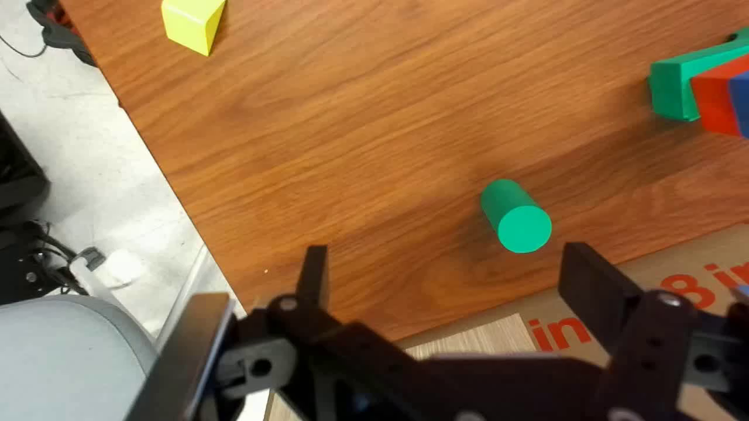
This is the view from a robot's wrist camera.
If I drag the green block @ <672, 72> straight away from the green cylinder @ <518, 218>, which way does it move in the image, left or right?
right
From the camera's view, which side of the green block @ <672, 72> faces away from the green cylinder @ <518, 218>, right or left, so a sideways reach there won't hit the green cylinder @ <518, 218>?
right
